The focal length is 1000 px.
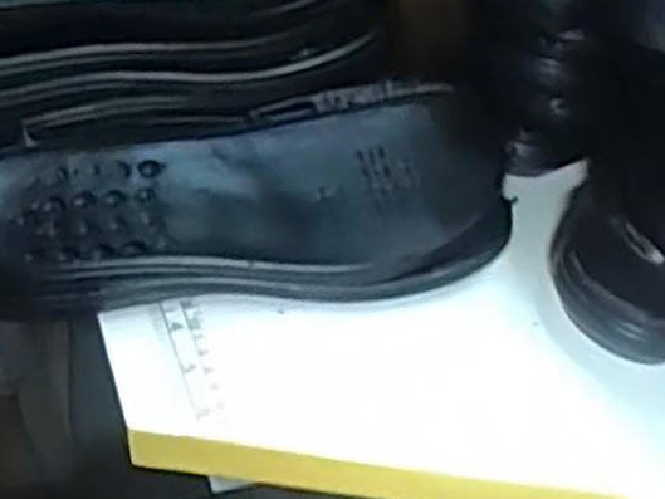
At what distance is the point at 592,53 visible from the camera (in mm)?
526

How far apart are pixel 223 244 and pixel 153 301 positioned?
1.85 inches

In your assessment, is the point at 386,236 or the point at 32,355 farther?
the point at 32,355

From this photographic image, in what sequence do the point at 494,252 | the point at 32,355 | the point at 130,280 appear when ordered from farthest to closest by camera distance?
the point at 32,355 > the point at 494,252 > the point at 130,280

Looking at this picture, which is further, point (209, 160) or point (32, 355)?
point (32, 355)

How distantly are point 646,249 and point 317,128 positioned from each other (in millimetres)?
179

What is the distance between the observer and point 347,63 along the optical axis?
56.5 centimetres

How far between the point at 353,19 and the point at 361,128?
6.2 cm

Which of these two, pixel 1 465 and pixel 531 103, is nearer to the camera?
pixel 531 103

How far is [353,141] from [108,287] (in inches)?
6.20

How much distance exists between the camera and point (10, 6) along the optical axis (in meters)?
0.486

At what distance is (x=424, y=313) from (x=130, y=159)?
0.565 ft

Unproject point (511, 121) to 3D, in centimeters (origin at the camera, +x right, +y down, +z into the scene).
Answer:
(9.6, -7.0, 55.8)

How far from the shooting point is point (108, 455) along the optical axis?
110.8 cm

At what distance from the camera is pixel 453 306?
1.710 ft

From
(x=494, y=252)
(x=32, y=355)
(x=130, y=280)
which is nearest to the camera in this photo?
(x=130, y=280)

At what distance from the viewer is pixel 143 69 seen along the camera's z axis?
0.533m

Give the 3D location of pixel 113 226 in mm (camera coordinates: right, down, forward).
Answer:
(-111, -11, 502)

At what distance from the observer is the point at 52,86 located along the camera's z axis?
0.520 metres

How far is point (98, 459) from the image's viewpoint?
1.107 metres

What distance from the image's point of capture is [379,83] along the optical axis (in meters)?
0.565

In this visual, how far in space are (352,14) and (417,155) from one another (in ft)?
0.283

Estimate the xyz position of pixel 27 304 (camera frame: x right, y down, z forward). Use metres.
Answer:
(-0.150, 0.027, 0.480)
